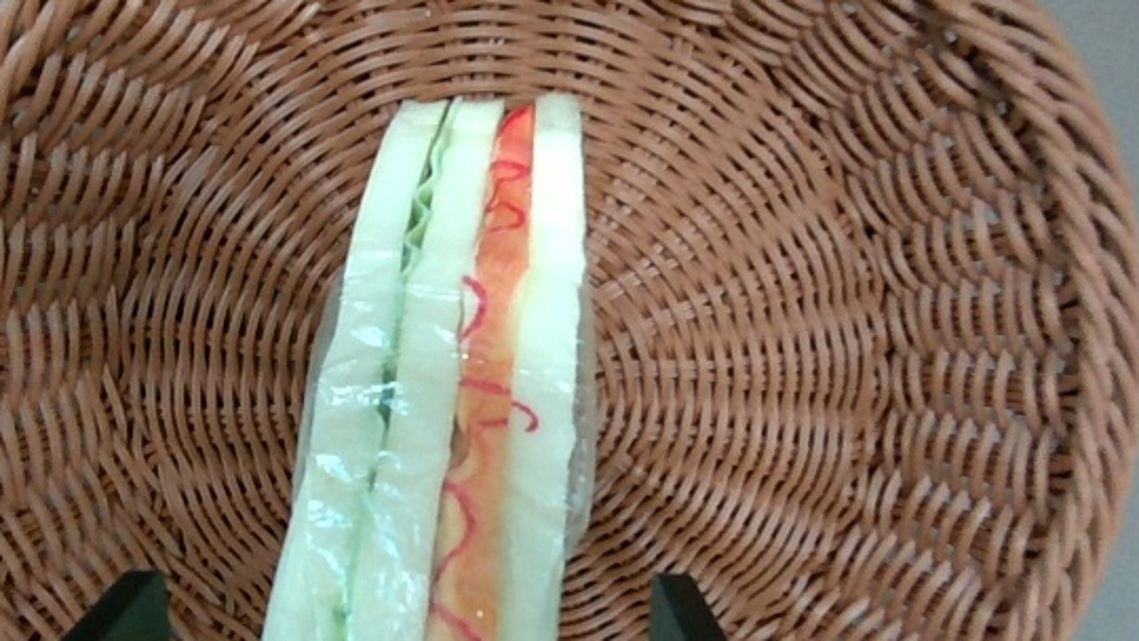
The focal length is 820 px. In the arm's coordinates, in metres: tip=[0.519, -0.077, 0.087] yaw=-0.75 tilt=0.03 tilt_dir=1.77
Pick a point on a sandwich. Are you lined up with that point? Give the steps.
Sandwich: pixel (437, 486)
Going straight down, the gripper lands at: (415, 586)
Error right in the image ≈ 0.007 m
Error up in the image ≈ 0.027 m
Image right, in the arm's axes = (cos(yaw), sin(yaw)) = (cos(-0.75), sin(-0.75)) = (0.732, -0.682)
Image up, in the arm's axes = (-sin(yaw), cos(yaw)) = (0.682, 0.732)
Move = error right × image right + error up × image up = 0.007 × (0.732, -0.682) + 0.027 × (0.682, 0.732) = (0.024, 0.015) m
Goal = tip + move = (0.519, -0.077) + (0.024, 0.015) = (0.543, -0.062) m
Length of the move = √(0.024² + 0.015²) = 0.028 m
Lined up (within 0.02 m)? 0.028 ≥ 0.02, so no
